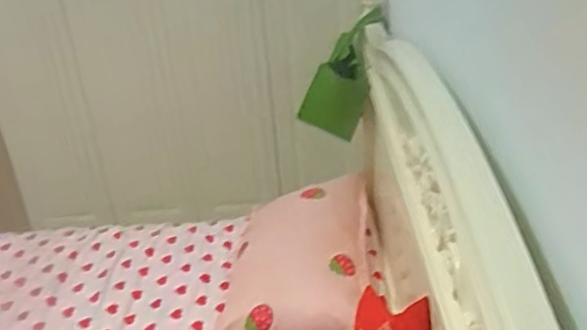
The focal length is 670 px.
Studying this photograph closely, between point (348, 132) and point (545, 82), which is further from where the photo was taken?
point (348, 132)

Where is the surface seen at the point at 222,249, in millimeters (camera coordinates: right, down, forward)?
(-212, 254, 1994)

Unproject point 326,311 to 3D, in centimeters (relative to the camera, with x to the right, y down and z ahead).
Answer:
(7.8, 33.9, 153.7)

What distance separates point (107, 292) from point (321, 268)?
0.64 metres

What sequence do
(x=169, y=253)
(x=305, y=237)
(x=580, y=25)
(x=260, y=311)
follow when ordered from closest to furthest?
(x=580, y=25) < (x=260, y=311) < (x=305, y=237) < (x=169, y=253)

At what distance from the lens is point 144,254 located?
6.576 ft

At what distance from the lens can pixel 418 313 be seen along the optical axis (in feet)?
4.03

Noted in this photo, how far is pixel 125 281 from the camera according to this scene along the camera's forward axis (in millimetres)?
1888

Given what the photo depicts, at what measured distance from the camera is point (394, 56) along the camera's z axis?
150.5cm

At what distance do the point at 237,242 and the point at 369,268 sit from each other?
0.43 meters

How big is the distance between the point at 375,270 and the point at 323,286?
23.0 centimetres

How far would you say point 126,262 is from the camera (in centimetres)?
196.9

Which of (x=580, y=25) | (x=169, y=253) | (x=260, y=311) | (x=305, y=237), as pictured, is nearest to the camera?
(x=580, y=25)

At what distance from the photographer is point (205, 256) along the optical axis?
1.98m

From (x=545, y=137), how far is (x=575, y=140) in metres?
0.04

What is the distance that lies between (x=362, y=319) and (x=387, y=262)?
0.47 meters

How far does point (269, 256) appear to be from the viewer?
180.1cm

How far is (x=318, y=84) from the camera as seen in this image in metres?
1.90

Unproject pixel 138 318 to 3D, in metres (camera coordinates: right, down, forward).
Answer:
(-0.413, 0.408, 1.773)

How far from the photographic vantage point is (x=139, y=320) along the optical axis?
1770 mm

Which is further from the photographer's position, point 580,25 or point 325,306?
point 325,306

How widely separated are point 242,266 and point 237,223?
0.847 feet

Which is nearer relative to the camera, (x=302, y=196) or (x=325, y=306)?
(x=325, y=306)
